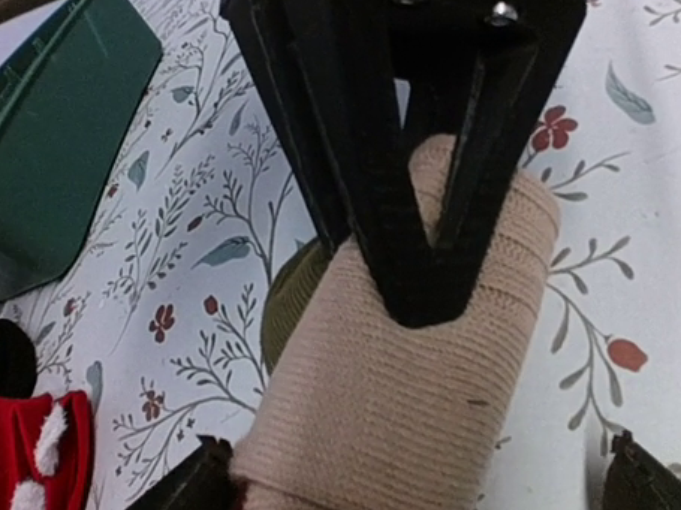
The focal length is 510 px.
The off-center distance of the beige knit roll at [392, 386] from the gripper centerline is 0.5 cm left.
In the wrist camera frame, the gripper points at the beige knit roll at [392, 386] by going up.
